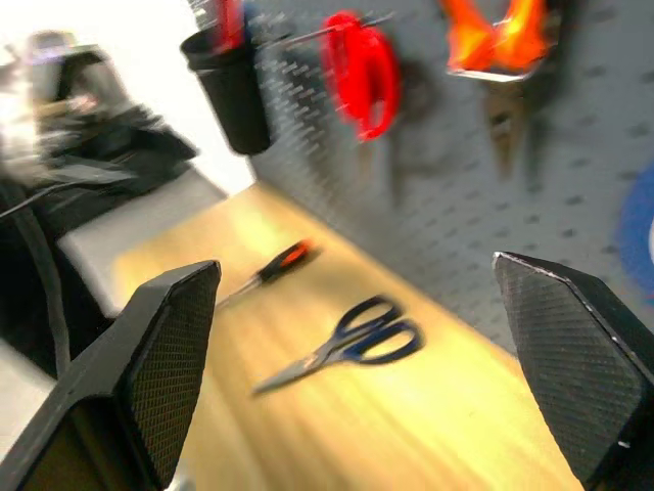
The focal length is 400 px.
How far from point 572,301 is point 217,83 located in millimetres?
375

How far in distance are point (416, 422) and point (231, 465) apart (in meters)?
0.16

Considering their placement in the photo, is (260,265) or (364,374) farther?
(260,265)

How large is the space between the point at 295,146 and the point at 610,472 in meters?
0.50

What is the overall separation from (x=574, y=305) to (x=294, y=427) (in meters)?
0.33

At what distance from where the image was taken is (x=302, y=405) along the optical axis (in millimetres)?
370

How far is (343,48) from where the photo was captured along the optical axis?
11.34 inches

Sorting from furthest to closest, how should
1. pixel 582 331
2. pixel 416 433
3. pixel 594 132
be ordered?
1. pixel 416 433
2. pixel 594 132
3. pixel 582 331

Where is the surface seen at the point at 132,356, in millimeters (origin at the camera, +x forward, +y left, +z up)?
(62, 29, -17)

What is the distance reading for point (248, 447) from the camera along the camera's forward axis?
351 millimetres

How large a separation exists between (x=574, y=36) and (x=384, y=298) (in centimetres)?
31.1

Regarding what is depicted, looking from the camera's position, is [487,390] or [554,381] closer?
[554,381]

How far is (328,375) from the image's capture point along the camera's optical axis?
38.8 cm

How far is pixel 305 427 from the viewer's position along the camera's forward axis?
13.88 inches

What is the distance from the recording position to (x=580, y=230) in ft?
0.78

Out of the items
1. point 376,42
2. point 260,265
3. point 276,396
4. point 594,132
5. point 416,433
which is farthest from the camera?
point 260,265

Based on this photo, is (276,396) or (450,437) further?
(276,396)

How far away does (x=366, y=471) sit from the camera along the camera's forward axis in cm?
31.0

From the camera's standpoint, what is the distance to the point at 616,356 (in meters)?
0.06

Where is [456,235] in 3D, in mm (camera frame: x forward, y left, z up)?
(339, -115, 8)

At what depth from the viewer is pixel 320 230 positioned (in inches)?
22.87

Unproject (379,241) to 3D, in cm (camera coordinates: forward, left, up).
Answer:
(46.8, -6.9, 0.4)

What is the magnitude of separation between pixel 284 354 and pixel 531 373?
35.7 cm
